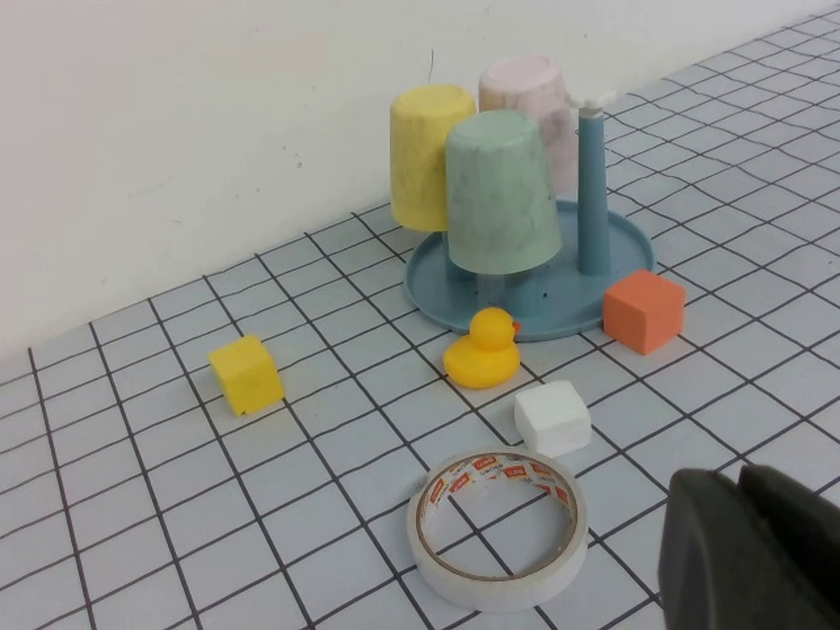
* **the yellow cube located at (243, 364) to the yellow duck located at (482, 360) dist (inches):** 6.0
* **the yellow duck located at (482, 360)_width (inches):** 2.1
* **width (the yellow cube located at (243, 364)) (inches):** 1.4
